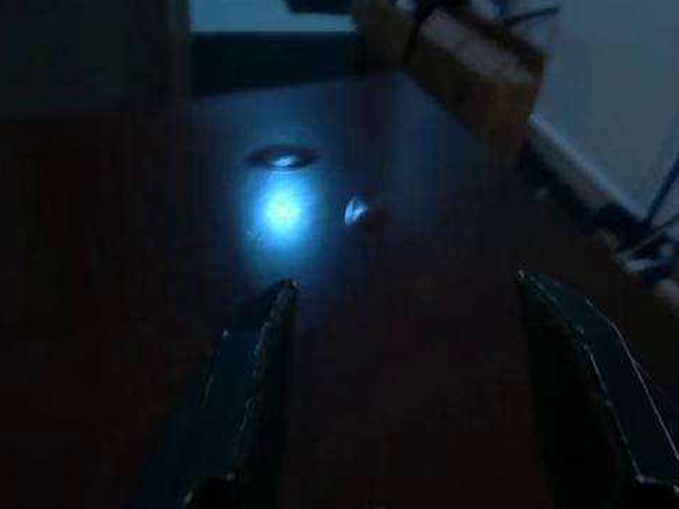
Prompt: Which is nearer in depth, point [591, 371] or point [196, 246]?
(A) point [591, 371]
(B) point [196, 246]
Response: A

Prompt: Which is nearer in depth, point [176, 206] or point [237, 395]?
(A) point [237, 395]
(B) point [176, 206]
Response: A

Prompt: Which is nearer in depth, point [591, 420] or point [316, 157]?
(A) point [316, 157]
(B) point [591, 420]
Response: B

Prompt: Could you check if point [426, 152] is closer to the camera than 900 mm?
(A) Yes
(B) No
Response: A

